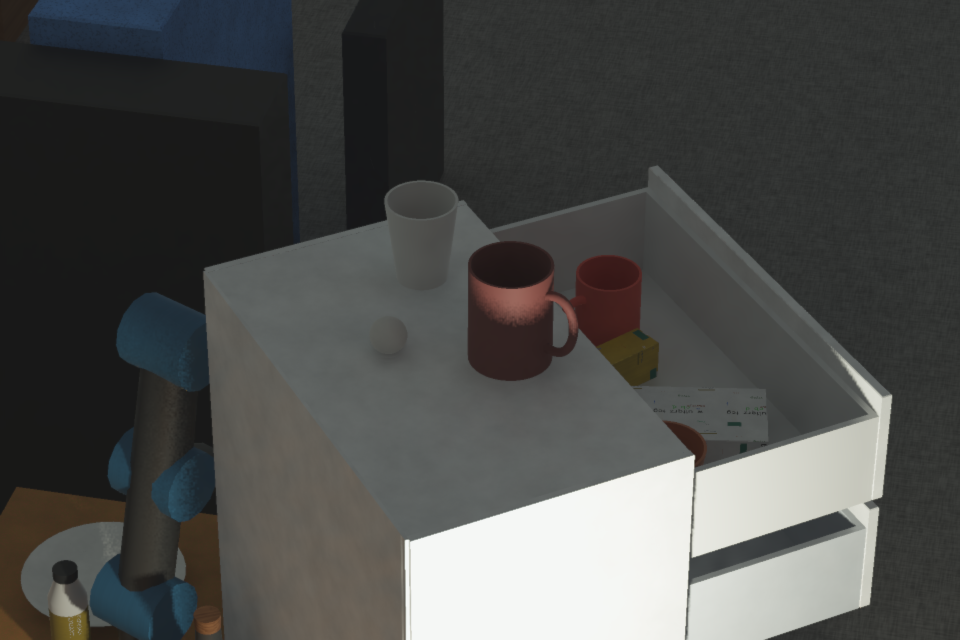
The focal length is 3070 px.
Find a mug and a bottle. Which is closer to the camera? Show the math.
Mug: pixel (514, 311), depth ≈ 312.2 cm
Bottle: pixel (68, 604), depth ≈ 364.6 cm
Compare the depths: 312.2 < 364.6
Answer: mug
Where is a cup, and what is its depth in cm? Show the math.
Pixel: (421, 232)
Edge pixels: (421, 181), (421, 289)
Size in the image = 289 - 181 = 108 px
Actual size ≈ 11.6 cm
Distance from the camera = focal length * actual size / size in the image = 3070 * 11.6 / 108 = 329.7 cm
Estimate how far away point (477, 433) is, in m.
3.097
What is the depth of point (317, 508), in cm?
318.1
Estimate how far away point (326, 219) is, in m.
6.053
